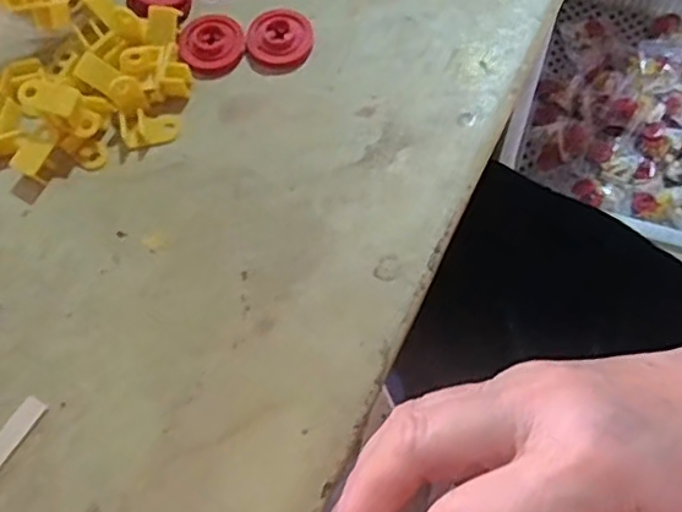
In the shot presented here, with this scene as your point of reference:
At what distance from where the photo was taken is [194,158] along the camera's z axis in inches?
12.82

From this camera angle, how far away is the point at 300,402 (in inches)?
10.99

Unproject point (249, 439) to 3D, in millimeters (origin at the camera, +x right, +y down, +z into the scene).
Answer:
(-36, 73, 275)

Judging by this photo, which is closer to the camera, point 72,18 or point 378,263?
point 378,263

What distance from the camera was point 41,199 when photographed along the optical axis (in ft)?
1.050

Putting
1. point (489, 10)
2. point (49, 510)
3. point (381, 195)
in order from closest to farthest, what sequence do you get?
point (49, 510)
point (381, 195)
point (489, 10)

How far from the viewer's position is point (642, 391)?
204mm

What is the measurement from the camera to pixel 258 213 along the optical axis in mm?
313

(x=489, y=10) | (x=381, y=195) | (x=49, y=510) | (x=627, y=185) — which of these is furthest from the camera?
(x=627, y=185)

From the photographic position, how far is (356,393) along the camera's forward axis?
280 millimetres

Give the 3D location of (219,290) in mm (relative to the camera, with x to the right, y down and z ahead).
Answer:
(-52, 15, 300)

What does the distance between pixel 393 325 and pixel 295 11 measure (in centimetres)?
16.7

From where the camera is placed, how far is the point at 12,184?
324 millimetres

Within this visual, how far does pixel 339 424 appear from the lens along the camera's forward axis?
0.905 feet

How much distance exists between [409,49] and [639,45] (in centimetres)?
99.0

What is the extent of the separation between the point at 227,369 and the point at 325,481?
6.0 cm

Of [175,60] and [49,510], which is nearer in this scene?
[49,510]

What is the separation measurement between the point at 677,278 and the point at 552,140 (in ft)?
2.391

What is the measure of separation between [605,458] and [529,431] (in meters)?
0.021

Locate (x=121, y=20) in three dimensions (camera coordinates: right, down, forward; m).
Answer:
(-0.104, -0.112, 0.332)

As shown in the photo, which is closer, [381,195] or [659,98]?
[381,195]

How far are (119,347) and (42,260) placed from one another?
5.7 cm

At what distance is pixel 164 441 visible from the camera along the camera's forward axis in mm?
276
